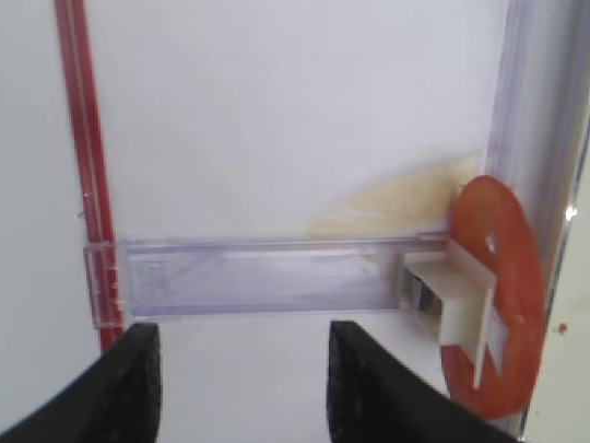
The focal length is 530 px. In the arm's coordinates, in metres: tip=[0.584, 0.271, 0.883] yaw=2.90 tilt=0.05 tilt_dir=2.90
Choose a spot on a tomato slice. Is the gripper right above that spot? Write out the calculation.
Tomato slice: at (488, 221)
Going straight down, the gripper lands at: (227, 208)
Error right in the picture ~ 0.093 m
Error up in the picture ~ 0.004 m
Picture right, in the arm's axes = (cos(yaw), sin(yaw)) = (cos(2.90), sin(2.90)) = (-0.971, 0.239)
Picture up, in the arm's axes = (-sin(yaw), cos(yaw)) = (-0.239, -0.971)
Move = error right * picture right + error up * picture up = 0.093 * (-0.971, 0.239) + 0.004 * (-0.239, -0.971) = (-0.091, 0.018) m
New position = tip + move = (0.584, 0.271) + (-0.091, 0.018) = (0.493, 0.289) m
Distance to move = sqrt((-0.091)**2 + 0.018**2) = 0.093 m
Lined up (within 0.02 m)? 0.093 >= 0.02, so no
